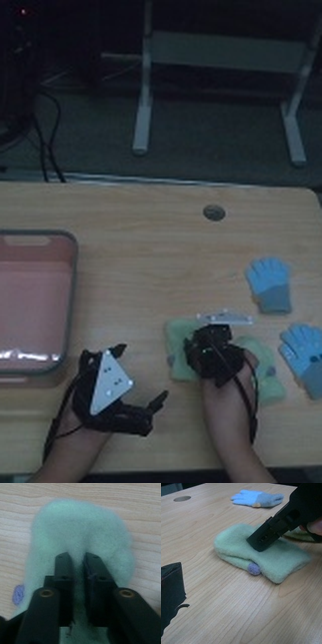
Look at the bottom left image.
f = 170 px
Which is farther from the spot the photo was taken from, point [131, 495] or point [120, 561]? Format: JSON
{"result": "point [131, 495]"}
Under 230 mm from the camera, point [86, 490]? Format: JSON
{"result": true}
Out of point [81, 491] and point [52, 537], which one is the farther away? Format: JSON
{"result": "point [81, 491]"}
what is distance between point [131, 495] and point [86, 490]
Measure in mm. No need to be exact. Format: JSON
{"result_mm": 38}
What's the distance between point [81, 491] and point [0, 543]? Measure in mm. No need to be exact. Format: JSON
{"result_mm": 84}
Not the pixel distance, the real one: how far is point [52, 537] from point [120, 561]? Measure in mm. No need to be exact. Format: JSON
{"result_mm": 46}
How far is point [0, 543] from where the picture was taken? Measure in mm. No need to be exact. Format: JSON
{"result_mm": 133}
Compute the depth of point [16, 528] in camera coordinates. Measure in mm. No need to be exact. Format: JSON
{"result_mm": 138}
